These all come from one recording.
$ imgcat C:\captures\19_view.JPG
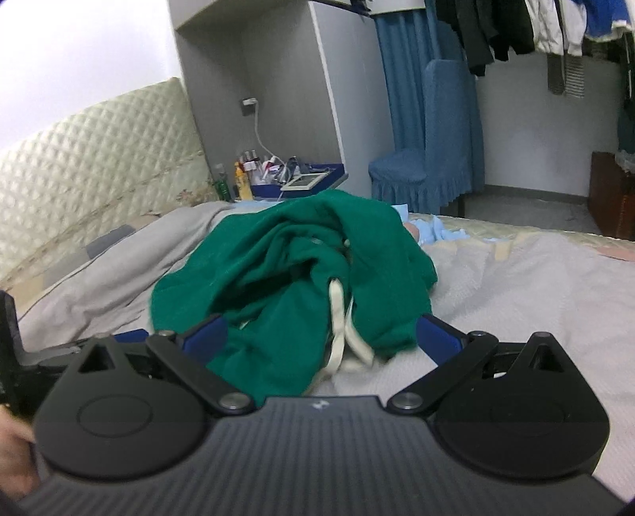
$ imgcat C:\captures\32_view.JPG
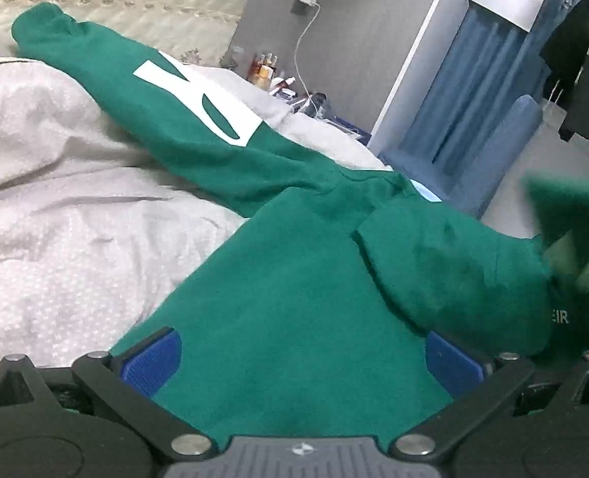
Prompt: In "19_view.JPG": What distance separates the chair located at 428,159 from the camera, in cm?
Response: about 123.8 cm

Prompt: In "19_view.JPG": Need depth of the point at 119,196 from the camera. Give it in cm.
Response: about 84.9 cm

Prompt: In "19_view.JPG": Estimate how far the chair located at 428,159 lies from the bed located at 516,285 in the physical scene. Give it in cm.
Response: about 104.3 cm

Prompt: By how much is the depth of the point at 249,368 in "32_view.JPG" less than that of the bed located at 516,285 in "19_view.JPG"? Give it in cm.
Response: 10.9 cm

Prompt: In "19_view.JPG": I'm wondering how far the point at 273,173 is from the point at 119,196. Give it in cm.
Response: about 75.6 cm

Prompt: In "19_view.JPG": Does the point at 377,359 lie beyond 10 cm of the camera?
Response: yep

